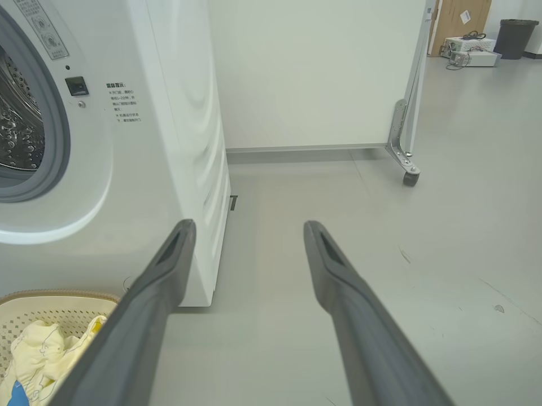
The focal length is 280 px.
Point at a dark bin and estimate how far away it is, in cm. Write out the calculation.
Pixel: (516, 29)
Edges: (511, 58), (520, 19)
Apparent size = sqrt((520 - 511)^2 + (58 - 19)^2) = 40 px
Physical size: about 27.8 cm
Depth = focal length * physical size / apparent size = 280 * 27.8 / 40 = 194.6 cm
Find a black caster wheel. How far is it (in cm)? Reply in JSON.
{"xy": [410, 176], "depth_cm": 90.0}
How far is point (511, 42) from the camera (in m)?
2.076
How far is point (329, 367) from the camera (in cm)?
49.8
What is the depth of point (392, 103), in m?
0.913
